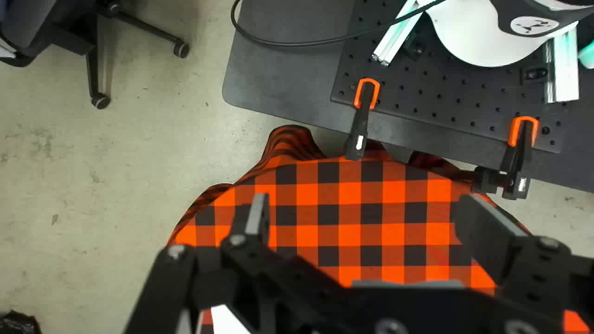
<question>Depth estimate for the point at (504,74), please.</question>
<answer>0.45 m</answer>
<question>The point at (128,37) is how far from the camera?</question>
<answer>1.42 m</answer>
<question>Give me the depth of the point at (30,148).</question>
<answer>1.51 m</answer>
